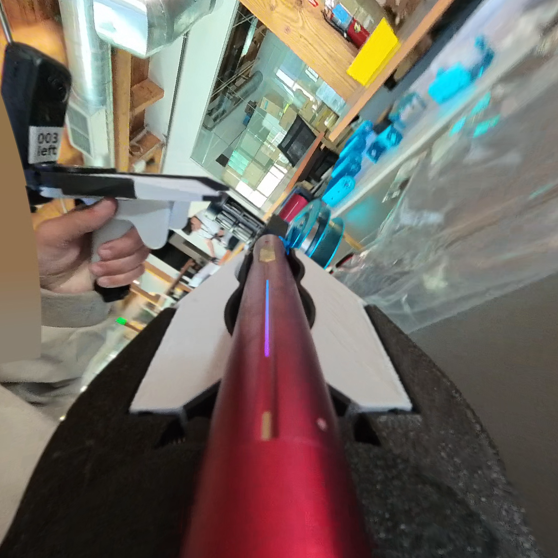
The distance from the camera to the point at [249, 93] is 181 inches.
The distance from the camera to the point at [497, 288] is 5 inches.
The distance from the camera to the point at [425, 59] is 39 inches.
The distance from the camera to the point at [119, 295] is 11 inches.
